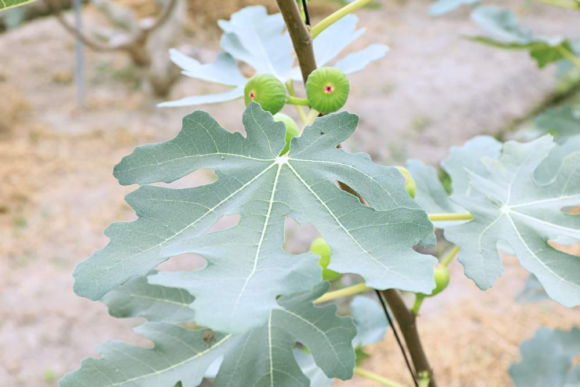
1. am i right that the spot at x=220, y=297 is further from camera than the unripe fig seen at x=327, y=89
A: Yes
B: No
B
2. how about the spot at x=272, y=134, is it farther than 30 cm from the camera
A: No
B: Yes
B
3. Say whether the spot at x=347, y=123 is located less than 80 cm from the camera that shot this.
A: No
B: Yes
B
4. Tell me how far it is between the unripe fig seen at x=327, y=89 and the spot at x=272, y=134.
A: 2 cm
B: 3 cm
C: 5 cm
C
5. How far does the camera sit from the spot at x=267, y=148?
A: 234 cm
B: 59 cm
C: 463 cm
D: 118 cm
B
